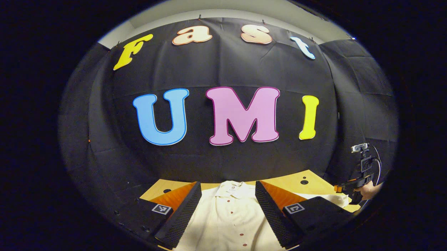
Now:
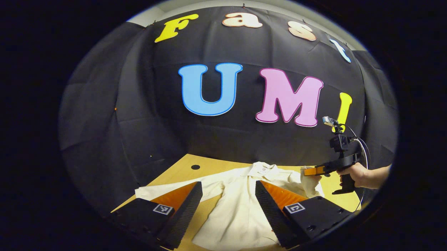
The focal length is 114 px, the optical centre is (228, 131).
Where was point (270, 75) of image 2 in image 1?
[217, 95]
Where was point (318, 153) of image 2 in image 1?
[288, 165]
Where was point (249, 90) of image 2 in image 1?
[198, 114]
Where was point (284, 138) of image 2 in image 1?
[245, 156]
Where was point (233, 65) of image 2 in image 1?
[179, 91]
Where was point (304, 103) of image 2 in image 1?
[260, 118]
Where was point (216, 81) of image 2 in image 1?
[166, 109]
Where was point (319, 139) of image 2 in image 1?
[285, 151]
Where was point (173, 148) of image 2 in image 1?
[146, 175]
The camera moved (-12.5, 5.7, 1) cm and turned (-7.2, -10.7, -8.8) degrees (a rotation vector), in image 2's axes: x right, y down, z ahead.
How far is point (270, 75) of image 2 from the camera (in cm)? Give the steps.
Same point in image 1: (217, 95)
Lens distortion: too large to triangulate
Depth by eye ≈ 45.4 cm
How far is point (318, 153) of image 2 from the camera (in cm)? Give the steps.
Same point in image 1: (288, 165)
Lens distortion: too large to triangulate
Depth by eye ≈ 54.3 cm
